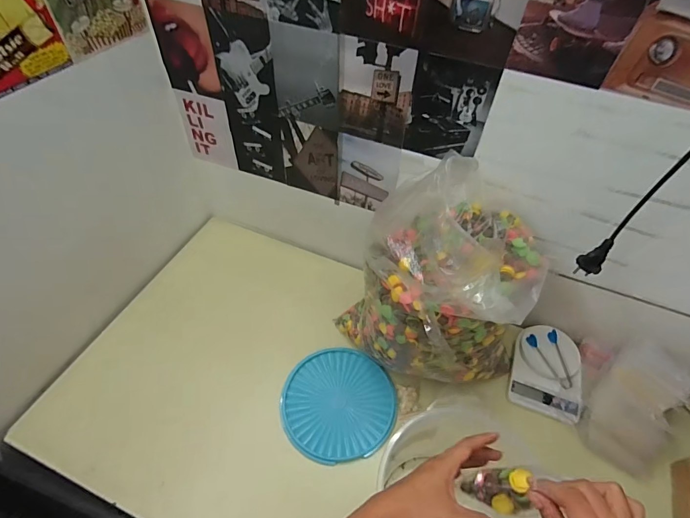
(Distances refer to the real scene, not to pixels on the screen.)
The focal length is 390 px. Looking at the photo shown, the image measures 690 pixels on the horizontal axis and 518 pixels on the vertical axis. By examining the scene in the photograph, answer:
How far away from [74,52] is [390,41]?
0.464m

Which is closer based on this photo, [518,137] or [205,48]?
[518,137]

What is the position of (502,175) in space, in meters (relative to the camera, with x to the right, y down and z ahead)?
(0.253, -0.133, 0.616)

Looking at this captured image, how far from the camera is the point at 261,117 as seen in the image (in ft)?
2.390

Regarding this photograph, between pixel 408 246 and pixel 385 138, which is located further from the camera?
pixel 385 138

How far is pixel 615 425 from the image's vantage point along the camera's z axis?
25.61 inches

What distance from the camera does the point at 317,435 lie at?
686 mm

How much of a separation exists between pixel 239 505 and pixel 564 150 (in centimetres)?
78.7

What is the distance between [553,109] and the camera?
52.0 centimetres

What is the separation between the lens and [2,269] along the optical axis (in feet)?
2.202

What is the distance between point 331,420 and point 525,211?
0.503 meters

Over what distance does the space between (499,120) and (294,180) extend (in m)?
0.416

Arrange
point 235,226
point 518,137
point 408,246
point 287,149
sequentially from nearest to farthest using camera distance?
point 408,246, point 518,137, point 287,149, point 235,226

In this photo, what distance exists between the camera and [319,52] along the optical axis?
0.590 metres

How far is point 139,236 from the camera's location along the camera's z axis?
896 millimetres

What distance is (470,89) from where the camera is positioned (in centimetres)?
54.1

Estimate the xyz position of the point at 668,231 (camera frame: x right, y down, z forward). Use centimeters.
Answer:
(48.2, -4.1, 56.8)

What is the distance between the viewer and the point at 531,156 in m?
0.580

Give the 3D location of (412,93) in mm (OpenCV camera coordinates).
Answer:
(102, -249, 581)

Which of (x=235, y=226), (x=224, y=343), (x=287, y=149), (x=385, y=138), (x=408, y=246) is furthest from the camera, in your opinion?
(x=235, y=226)

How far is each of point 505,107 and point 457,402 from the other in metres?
0.503

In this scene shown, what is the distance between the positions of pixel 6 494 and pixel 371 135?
2.962 ft

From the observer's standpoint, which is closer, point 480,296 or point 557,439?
point 480,296
